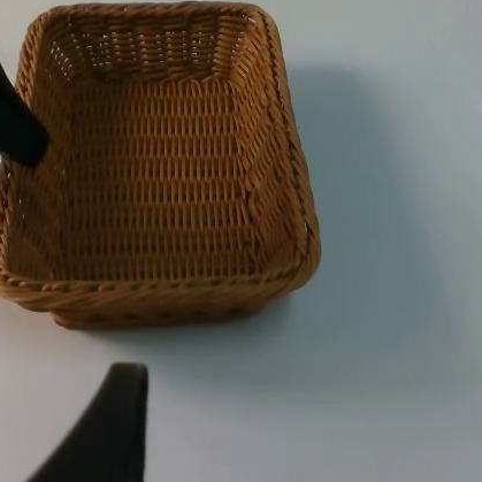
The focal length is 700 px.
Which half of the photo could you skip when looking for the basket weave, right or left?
Right
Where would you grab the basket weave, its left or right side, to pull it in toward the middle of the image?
Right
